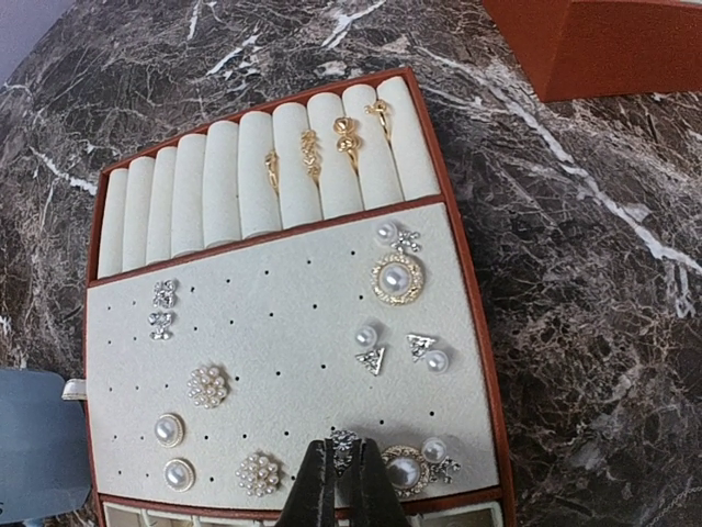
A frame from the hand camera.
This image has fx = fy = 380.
- Which way do you tap the knobbly pearl cluster stud at pixel column 208, row 390, right or left in this view, to close the gap between it and the round gold-rimmed pearl stud at pixel column 398, row 275?
= right
- In the camera's view, which way would the knobbly pearl cluster stud at pixel column 208, row 390 need to slide to line up with the round gold-rimmed pearl stud at pixel column 398, row 275: right or left?
= right
